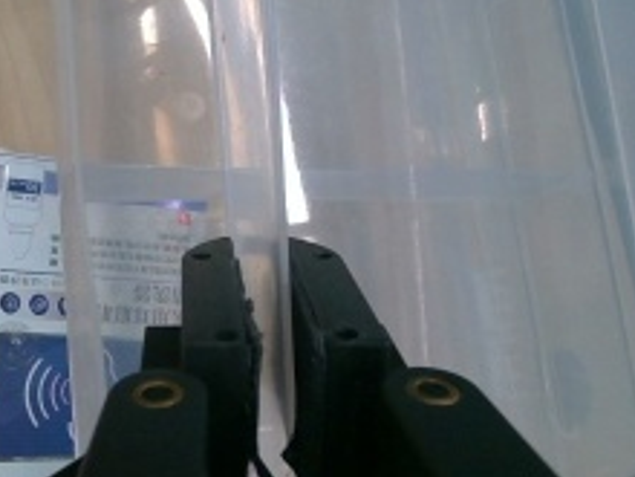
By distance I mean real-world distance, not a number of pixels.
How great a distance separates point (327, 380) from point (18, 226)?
0.174 meters

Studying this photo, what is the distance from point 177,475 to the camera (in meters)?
0.059

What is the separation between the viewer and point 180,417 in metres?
0.067

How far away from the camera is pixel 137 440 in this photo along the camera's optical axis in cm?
6.3

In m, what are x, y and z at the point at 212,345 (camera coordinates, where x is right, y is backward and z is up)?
(-0.013, -0.078, -0.014)

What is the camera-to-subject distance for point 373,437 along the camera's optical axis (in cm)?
8.2

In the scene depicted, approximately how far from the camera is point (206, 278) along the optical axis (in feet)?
0.315

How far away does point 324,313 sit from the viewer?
0.288 feet

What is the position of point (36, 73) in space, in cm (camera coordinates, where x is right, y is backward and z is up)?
(-12.6, -26.6, 7.4)

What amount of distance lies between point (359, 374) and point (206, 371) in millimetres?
19

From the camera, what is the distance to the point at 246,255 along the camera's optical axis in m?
0.117

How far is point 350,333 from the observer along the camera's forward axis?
8.5 cm

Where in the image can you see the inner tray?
[229, 117]
